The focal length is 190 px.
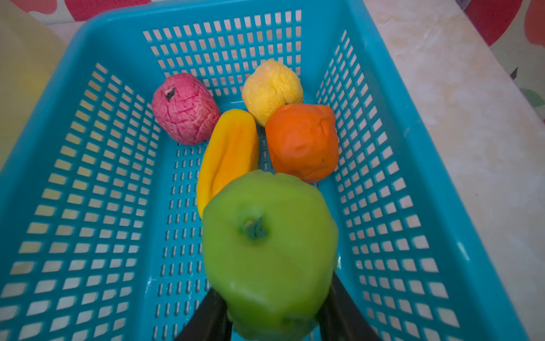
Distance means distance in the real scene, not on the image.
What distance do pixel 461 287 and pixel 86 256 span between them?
23.5 centimetres

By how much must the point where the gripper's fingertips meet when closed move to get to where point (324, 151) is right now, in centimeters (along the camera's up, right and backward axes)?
(6.0, 4.4, -7.1)

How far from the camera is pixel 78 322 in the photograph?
0.132 m

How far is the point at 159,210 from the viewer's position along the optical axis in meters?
0.210

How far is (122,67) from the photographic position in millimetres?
206

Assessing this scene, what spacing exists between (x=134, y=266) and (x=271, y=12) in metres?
0.266

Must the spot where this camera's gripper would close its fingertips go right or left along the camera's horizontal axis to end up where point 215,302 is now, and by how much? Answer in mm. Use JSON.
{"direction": "left", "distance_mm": 21}

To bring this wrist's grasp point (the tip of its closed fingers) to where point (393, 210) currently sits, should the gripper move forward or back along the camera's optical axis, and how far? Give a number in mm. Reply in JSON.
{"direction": "forward", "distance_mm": 40}

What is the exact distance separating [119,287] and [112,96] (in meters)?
0.165

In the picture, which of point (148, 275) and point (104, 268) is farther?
point (148, 275)

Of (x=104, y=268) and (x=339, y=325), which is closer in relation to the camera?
(x=339, y=325)

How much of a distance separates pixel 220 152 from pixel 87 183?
0.107 meters

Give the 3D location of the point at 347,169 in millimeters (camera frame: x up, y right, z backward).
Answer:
(-5, 69, -184)

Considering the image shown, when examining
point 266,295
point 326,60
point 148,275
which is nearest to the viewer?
point 266,295

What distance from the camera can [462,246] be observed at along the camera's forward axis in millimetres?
89

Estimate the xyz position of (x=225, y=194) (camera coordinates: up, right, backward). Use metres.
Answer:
(-0.013, -0.022, -0.086)

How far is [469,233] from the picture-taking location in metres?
0.091

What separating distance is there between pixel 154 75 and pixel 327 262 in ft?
0.871

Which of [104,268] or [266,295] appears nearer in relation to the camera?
[266,295]

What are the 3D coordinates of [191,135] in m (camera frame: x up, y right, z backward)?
(0.029, -0.092, -0.211)

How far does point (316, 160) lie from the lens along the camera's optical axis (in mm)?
166

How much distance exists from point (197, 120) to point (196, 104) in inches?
0.62

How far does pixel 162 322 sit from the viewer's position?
0.170m

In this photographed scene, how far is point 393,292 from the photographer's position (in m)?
0.129

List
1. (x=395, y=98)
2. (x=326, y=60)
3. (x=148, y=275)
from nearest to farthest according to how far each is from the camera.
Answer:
(x=395, y=98)
(x=148, y=275)
(x=326, y=60)

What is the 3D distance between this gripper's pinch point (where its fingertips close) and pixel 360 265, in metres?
0.108

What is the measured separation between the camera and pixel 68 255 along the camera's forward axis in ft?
0.441
